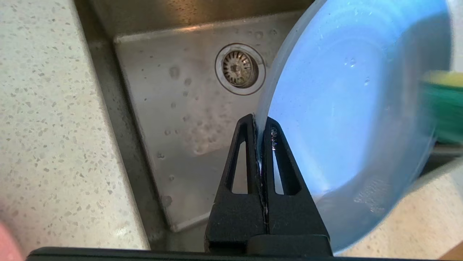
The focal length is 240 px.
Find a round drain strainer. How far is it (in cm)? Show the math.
Position in the image: (240, 68)
Edges: (240, 44), (240, 94)
Apparent span = 94 - 44 = 50 px
Actual span ≈ 11.3 cm
Distance from the camera = focal length × actual span / apparent span = 240 × 11.3 / 50 = 54.2 cm
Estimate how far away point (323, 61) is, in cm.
16.1
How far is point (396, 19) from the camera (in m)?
0.172
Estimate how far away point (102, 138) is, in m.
0.214
